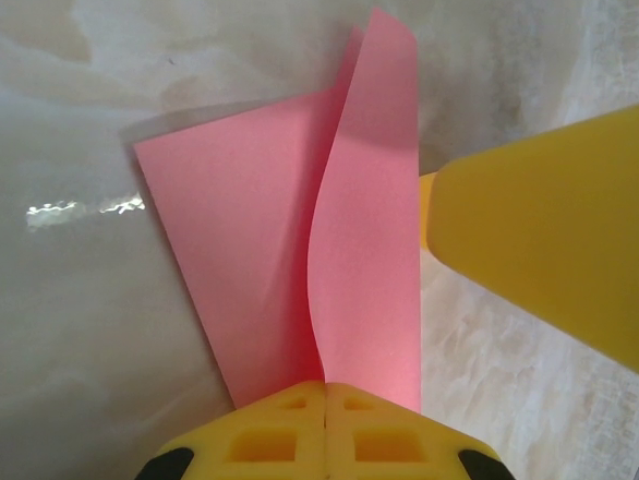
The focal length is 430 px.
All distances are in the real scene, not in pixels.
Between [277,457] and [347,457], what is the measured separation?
16 mm

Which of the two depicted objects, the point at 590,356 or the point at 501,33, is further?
the point at 590,356

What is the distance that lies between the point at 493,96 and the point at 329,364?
11.1 cm

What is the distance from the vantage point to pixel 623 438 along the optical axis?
363mm

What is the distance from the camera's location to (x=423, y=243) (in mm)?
126

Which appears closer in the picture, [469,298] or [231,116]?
[231,116]

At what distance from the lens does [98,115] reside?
6.7 cm

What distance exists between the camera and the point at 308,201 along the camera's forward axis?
0.308ft

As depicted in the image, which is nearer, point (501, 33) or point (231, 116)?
point (231, 116)

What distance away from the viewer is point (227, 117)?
82mm

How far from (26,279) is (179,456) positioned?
0.034m

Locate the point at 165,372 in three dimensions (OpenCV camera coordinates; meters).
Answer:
(-0.028, 0.024, 0.079)

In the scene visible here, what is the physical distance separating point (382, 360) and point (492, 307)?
0.073 meters

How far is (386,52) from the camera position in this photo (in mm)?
107

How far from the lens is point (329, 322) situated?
0.327ft

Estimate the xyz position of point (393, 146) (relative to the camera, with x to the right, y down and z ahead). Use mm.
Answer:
(19, -24, 109)

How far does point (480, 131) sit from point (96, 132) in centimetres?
12.2

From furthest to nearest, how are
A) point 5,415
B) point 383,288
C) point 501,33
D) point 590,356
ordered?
1. point 590,356
2. point 501,33
3. point 383,288
4. point 5,415

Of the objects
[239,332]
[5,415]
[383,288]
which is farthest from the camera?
[383,288]

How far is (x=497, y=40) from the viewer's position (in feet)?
0.489

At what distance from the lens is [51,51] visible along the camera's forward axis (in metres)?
0.062

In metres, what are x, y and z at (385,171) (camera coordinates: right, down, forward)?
(0.016, -0.017, 0.107)

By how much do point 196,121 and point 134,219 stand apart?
0.021 metres
